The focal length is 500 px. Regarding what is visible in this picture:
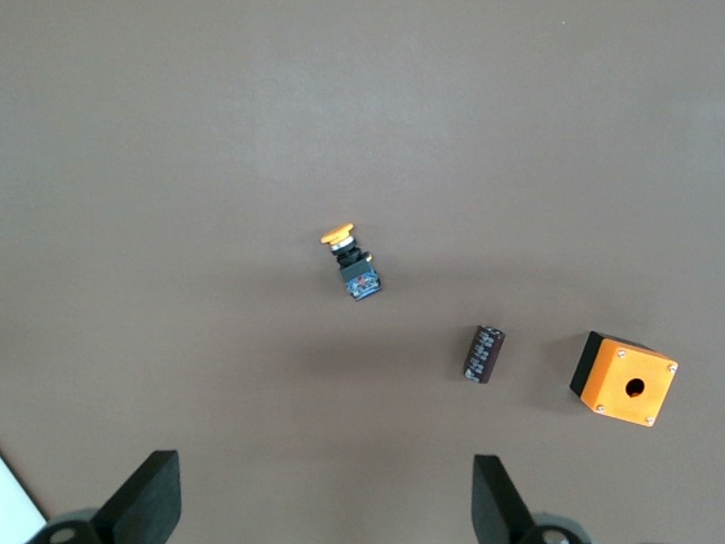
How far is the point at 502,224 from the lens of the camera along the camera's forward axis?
562 millimetres

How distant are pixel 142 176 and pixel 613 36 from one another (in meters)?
0.525

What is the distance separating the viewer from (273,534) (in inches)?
24.83

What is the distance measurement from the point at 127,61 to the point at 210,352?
0.329m

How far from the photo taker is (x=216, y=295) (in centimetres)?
57.5

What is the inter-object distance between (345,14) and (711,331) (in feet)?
1.808

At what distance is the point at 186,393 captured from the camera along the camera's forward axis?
0.596 metres

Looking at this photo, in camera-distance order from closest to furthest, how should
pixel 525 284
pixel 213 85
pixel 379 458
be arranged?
pixel 213 85 → pixel 525 284 → pixel 379 458

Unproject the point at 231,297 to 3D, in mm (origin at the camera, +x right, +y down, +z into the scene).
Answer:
(-150, 30, 575)

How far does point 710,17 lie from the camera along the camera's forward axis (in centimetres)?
52.4

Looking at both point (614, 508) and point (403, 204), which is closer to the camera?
point (403, 204)

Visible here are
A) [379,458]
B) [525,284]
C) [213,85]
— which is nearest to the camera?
[213,85]

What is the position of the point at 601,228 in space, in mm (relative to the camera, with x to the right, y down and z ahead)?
(270, -49, 563)

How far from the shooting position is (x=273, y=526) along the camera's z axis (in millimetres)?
628

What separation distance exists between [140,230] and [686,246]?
620mm

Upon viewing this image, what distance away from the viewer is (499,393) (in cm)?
59.8

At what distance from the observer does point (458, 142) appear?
54.6 cm

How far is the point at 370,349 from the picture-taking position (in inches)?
23.12

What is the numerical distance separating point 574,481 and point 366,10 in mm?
604

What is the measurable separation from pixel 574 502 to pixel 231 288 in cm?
50.4

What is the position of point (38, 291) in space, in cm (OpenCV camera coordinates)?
(-37.4, 2.3, 57.3)

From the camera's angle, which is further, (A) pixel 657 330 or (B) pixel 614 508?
(B) pixel 614 508

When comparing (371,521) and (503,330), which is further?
(371,521)
